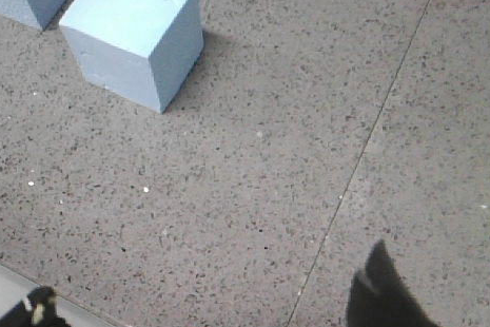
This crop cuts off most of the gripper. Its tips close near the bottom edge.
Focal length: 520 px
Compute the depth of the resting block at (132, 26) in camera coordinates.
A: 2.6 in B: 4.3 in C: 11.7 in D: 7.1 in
C
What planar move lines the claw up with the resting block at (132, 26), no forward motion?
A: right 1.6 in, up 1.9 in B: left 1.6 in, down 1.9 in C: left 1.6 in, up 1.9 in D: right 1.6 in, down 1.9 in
C
